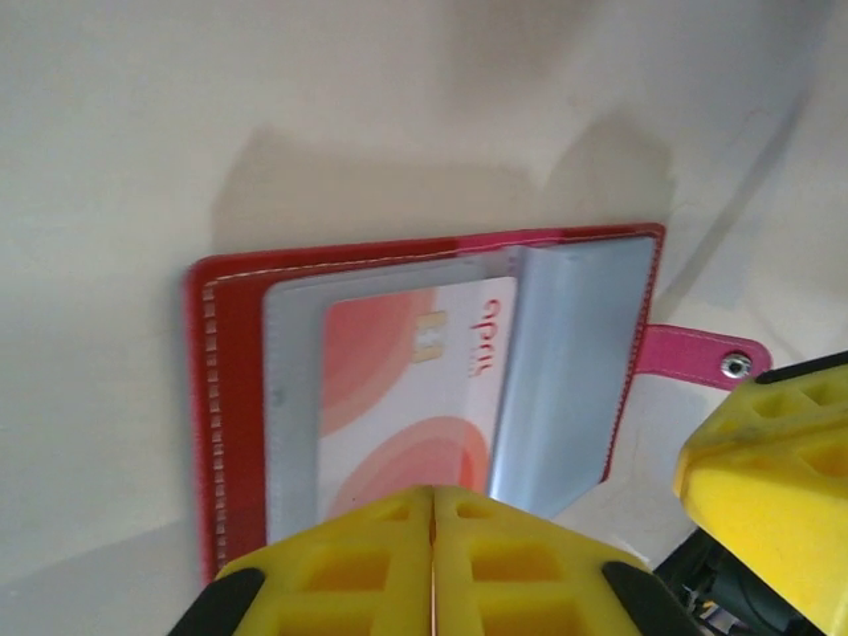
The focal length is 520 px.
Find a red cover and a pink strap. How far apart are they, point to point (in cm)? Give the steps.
Red cover: pixel (225, 285), depth ≈ 8.5 cm
Pink strap: pixel (676, 351), depth ≈ 19.8 cm
Difference across the image ≈ 13.0 cm
Depth difference = 19.8 - 8.5 = 11.3 cm
Distance = √(difference across the image² + depth difference²) = √(13.0² + 11.3²) = 17.2 cm
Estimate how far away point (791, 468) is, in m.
0.111
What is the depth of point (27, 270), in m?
0.070
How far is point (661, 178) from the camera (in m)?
0.174
